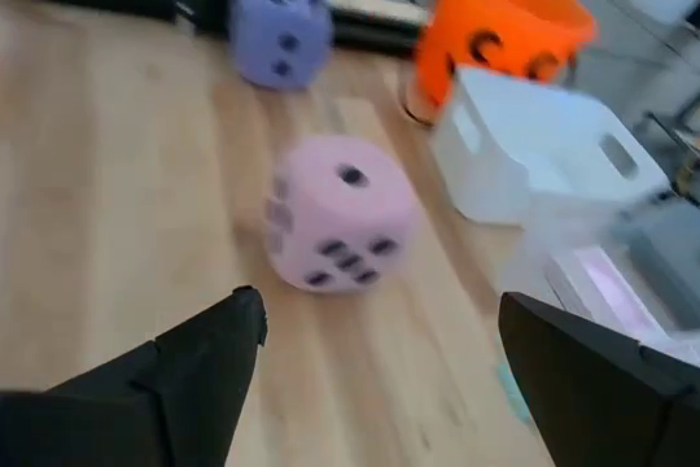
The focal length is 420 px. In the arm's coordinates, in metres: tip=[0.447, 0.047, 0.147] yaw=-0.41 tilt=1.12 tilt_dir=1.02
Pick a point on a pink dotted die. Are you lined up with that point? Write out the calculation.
Pink dotted die: at (336, 213)
Going straight down, the gripper lands at: (276, 465)
Gap right in the image ≈ 0.008 m
Gap up in the image ≈ 0.110 m
Image right, in the arm's axes = (cos(yaw), sin(yaw)) = (cos(-0.41), sin(-0.41)) = (0.917, -0.399)
Image up, in the arm's axes = (-sin(yaw), cos(yaw)) = (0.399, 0.917)
Move = gap right × image right + gap up × image up = 0.008 × (0.917, -0.399) + 0.110 × (0.399, 0.917) = (0.051, 0.098) m
New position = tip + move = (0.447, 0.047) + (0.051, 0.098) = (0.498, 0.145) m
Distance to move = √(0.051² + 0.098²) = 0.110 m
Lined up (within 0.02 m)? 0.110 ≥ 0.02, so no
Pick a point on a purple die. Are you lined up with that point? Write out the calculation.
Purple die: at (280, 38)
Going straight down, the gripper lands at: (276, 465)
Gap right in the image ≈ -0.045 m
Gap up in the image ≈ 0.330 m
Image right, in the arm's axes = (cos(yaw), sin(yaw)) = (cos(-0.41), sin(-0.41)) = (0.917, -0.399)
Image up, in the arm's axes = (-sin(yaw), cos(yaw)) = (0.399, 0.917)
Move = gap right × image right + gap up × image up = -0.045 × (0.917, -0.399) + 0.330 × (0.399, 0.917) = (0.090, 0.321) m
New position = tip + move = (0.447, 0.047) + (0.090, 0.321) = (0.537, 0.368) m
Distance to move = √(0.090² + 0.321²) = 0.333 m
Lined up (within 0.02 m)? 0.333 ≥ 0.02, so no
